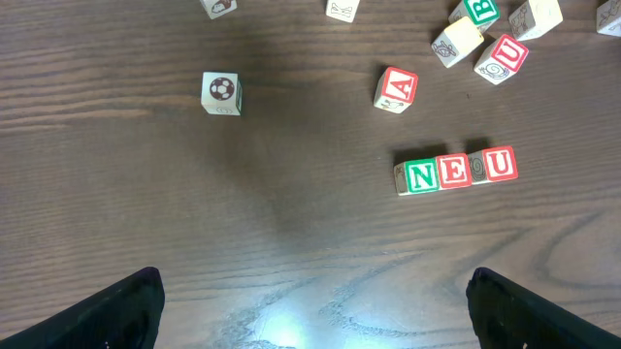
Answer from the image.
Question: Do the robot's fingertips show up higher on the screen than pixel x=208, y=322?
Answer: yes

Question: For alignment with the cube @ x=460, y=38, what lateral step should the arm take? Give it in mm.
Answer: 141 millimeters to the right

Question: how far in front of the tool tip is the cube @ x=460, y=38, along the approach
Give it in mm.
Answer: 254 millimeters

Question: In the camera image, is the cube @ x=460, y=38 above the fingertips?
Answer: yes

